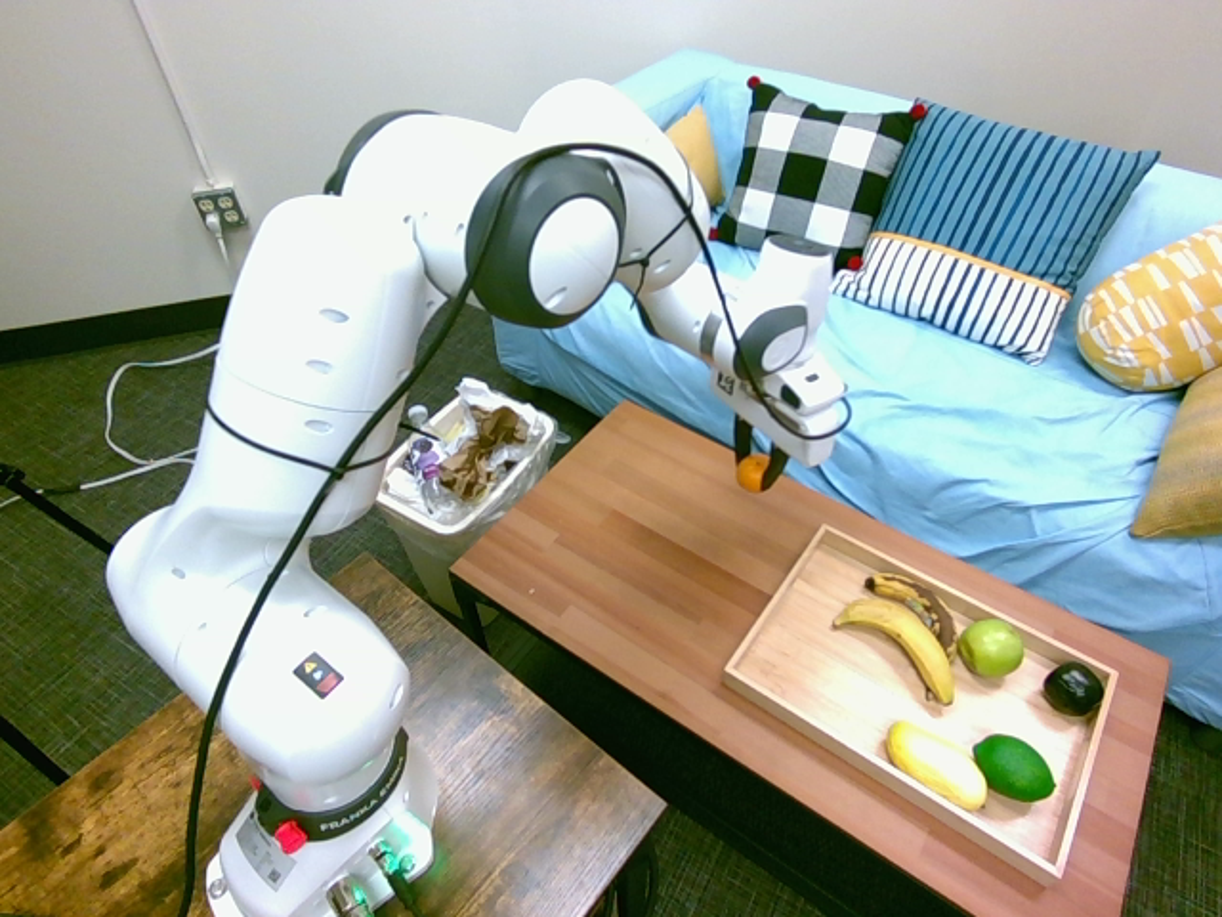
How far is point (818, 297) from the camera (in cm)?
83.9
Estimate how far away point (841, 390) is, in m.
0.90
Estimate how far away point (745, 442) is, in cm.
104.3
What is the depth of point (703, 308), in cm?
81.7
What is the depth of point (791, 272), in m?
0.81
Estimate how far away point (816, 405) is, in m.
0.88
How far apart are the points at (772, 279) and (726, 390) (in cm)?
23.8
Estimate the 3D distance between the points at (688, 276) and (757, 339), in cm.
19.4
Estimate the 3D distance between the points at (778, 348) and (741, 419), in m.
0.24
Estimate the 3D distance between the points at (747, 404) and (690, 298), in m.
0.22
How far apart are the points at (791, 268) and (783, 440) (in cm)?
23.3
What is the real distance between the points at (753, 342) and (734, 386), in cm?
22.2
